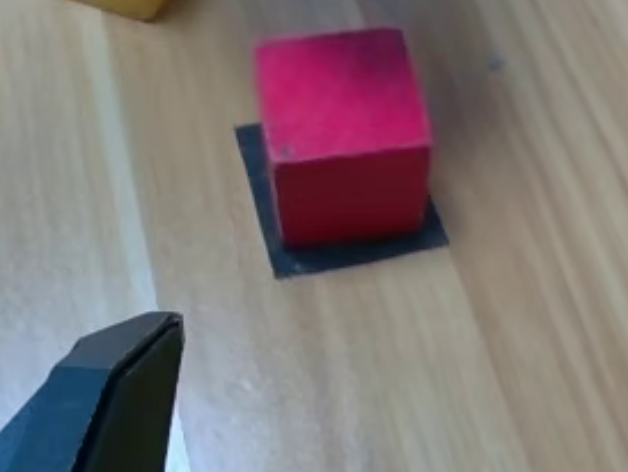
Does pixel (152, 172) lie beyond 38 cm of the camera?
Nope.
